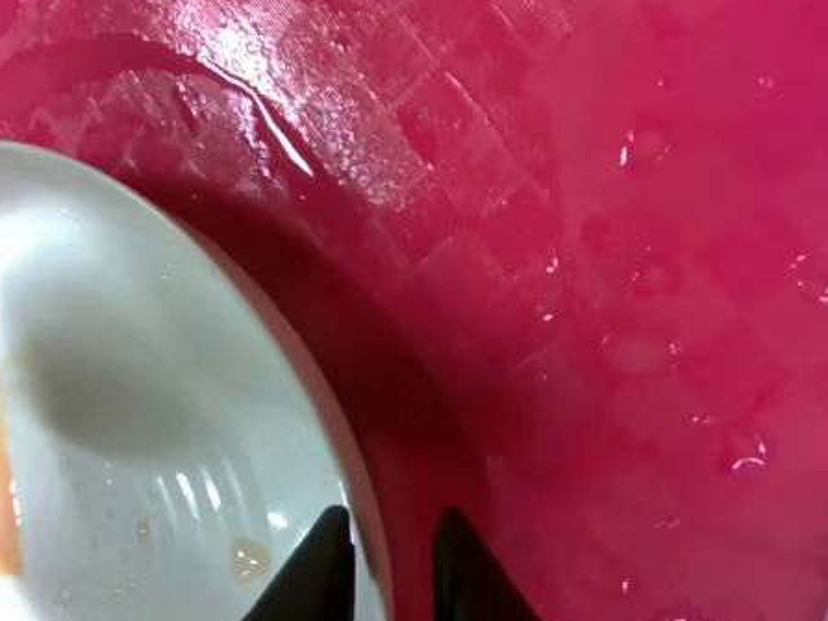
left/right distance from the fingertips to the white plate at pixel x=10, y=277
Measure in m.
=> 0.092 m left
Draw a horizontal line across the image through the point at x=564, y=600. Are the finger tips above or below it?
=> Above
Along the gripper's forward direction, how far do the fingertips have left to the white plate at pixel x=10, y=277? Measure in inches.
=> Approx. 2.4 in
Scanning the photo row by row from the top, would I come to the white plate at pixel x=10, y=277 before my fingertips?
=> Yes
